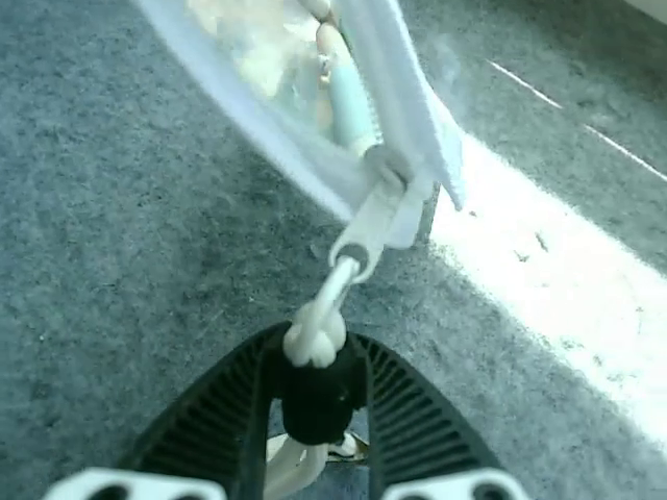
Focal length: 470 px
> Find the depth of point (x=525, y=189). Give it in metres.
0.253
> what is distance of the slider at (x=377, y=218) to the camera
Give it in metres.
0.120
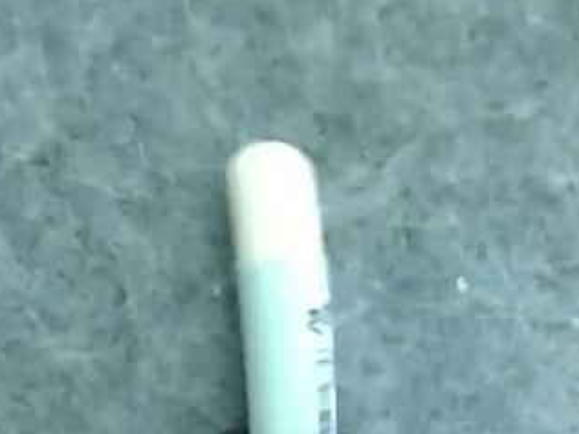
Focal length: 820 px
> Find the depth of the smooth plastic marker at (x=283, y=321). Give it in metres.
0.114
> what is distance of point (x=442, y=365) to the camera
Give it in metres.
0.119
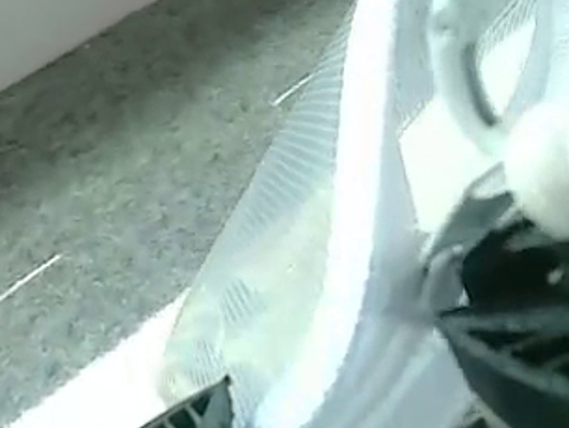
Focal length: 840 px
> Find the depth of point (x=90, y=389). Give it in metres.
0.284
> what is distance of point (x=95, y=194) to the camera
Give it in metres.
0.372
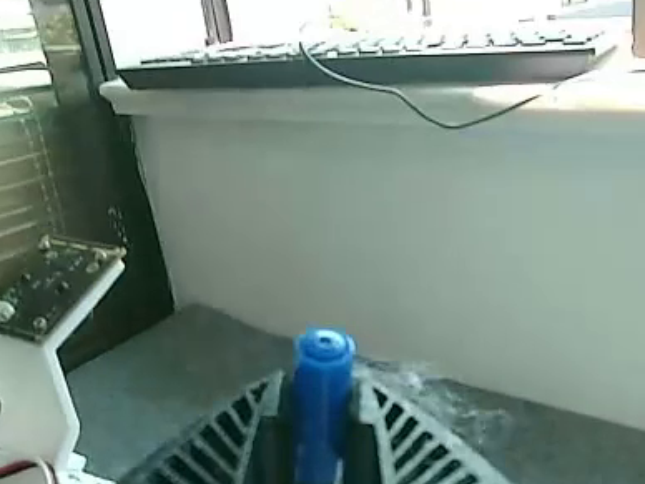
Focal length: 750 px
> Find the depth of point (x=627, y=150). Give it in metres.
0.497
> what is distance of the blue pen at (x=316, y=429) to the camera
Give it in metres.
0.123
